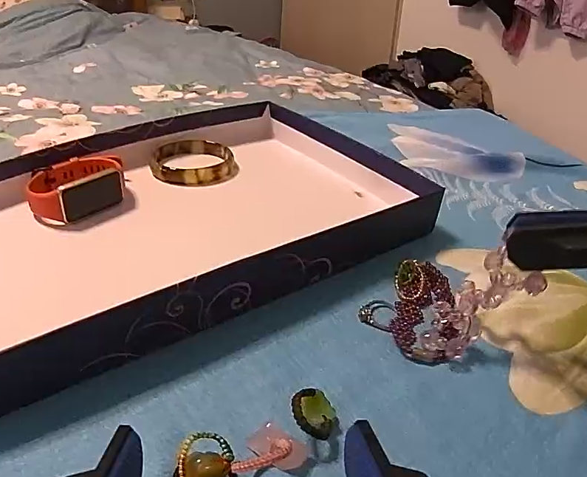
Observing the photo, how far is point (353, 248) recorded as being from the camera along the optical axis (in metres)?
0.23

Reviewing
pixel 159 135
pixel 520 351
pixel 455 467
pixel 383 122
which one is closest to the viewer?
pixel 455 467

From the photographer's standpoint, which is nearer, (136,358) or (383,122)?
(136,358)

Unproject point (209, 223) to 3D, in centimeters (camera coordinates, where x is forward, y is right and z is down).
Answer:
(26.7, -4.9, -0.9)

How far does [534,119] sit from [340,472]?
5.769 feet

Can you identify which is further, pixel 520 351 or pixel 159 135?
pixel 159 135

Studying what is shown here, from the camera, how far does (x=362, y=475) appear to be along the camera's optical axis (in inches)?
3.87

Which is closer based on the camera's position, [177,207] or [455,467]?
[455,467]

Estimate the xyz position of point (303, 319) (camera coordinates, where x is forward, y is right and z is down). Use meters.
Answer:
(0.208, 0.005, 0.037)

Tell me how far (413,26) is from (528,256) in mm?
2020

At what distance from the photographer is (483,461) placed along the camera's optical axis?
0.15 metres

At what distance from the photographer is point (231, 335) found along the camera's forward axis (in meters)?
0.19

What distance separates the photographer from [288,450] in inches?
5.67

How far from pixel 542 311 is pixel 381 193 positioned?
13.6cm

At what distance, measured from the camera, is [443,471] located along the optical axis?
0.15m

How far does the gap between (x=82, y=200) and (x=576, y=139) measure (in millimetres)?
1685

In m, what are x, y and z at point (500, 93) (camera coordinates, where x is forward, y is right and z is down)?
(1.634, 0.830, -0.606)

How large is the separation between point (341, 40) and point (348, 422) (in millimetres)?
2393

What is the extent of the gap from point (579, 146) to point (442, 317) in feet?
5.27

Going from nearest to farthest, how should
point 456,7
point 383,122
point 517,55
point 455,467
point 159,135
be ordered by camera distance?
point 455,467, point 159,135, point 383,122, point 517,55, point 456,7

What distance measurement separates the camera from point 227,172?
1.054 ft

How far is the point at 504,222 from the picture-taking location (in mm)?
319

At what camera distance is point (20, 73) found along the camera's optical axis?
2.975 feet
